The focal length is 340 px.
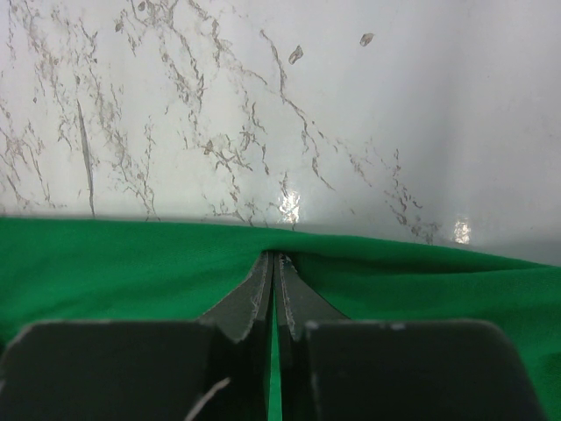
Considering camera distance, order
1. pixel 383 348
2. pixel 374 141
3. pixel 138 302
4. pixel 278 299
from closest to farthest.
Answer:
pixel 383 348
pixel 278 299
pixel 374 141
pixel 138 302

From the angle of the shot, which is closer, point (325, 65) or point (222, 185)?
point (325, 65)

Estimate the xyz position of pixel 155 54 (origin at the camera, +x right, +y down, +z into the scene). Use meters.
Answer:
(-0.057, -0.073, 0.159)

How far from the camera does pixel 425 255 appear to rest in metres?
0.124

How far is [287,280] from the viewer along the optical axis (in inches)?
4.22

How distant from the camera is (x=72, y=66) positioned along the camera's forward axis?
0.587ft

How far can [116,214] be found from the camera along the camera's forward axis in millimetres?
187

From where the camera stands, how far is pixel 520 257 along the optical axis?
0.119 m

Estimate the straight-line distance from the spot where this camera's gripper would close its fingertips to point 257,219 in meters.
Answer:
0.020

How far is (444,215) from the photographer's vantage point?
0.412 feet

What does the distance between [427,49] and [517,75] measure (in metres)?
0.030

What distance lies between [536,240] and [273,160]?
101 mm

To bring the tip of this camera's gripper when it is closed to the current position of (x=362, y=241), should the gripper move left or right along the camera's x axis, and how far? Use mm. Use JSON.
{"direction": "right", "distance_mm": 34}

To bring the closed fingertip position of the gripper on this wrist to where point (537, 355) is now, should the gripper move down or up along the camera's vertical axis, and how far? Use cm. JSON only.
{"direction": "down", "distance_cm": 2.8}

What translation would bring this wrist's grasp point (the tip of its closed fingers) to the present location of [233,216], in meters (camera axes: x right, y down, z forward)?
(-0.019, -0.019, 0.010)

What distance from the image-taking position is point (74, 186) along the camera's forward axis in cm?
19.5

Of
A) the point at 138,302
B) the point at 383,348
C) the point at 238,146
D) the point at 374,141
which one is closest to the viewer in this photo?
the point at 383,348

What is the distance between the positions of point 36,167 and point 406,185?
0.208m

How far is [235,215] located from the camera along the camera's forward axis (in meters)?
0.159

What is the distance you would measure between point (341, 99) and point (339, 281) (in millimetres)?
71

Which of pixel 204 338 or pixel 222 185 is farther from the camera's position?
pixel 222 185

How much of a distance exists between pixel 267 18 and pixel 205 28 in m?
0.029

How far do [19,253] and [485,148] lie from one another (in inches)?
10.10

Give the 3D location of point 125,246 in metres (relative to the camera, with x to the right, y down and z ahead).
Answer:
(-0.079, 0.018, 0.177)

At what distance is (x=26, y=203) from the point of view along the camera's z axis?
0.701 feet

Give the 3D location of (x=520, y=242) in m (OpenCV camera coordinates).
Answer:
(0.084, 0.011, 0.118)
